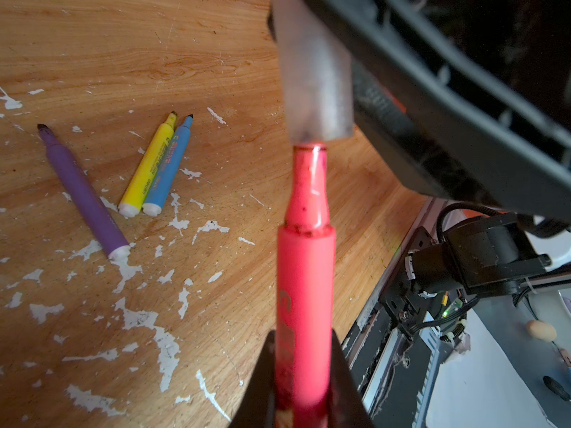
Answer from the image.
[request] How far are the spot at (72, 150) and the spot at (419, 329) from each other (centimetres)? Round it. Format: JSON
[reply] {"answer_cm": 43}
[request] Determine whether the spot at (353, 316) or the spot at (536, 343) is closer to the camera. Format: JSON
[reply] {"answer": "spot at (353, 316)"}
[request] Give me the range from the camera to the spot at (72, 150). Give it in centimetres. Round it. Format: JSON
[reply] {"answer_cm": 21}
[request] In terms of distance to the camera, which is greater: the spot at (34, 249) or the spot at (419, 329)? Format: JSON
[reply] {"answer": "spot at (419, 329)"}
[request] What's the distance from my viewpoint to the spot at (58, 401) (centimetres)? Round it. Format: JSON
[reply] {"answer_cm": 16}
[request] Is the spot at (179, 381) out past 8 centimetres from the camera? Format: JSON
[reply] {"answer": true}
